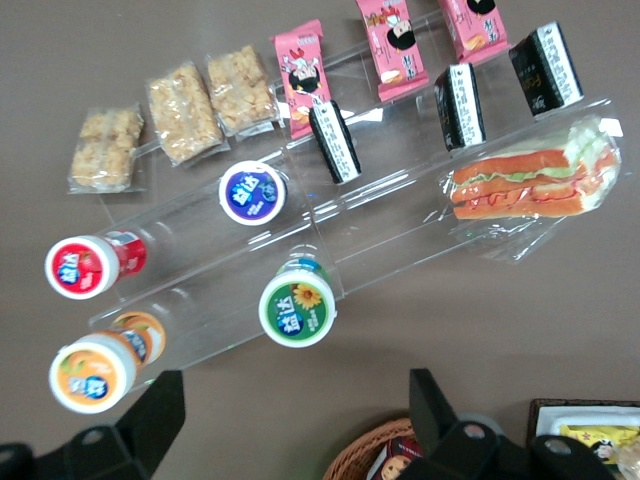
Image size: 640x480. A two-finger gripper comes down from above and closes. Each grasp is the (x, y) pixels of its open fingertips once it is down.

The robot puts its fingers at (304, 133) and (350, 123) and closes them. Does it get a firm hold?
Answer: Yes

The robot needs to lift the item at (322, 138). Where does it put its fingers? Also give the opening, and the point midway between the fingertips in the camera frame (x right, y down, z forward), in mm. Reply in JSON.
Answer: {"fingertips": [[310, 156], [359, 135]], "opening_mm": 52, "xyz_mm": [10, -93, 379]}

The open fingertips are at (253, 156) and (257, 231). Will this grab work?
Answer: Yes

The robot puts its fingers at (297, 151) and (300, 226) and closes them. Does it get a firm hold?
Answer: No

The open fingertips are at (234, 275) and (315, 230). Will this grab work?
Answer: No

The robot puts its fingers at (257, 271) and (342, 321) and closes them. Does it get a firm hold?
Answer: Yes

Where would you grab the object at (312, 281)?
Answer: [[251, 289], [347, 308]]

